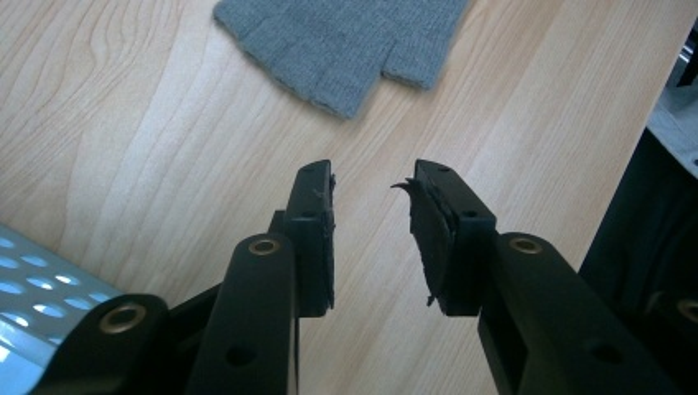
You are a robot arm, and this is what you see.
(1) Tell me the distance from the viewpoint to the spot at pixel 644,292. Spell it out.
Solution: twenty-one centimetres
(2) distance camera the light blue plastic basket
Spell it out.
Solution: thirteen centimetres
